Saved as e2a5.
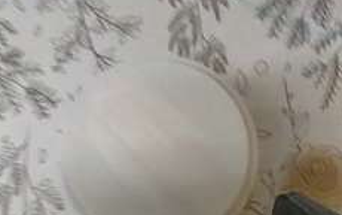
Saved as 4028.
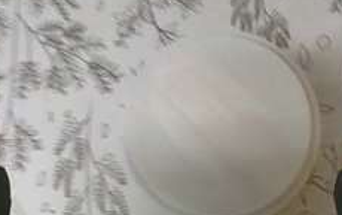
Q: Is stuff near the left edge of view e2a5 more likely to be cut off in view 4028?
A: No.
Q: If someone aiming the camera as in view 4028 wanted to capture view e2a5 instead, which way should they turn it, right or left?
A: Right.
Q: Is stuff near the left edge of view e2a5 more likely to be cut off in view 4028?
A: No.
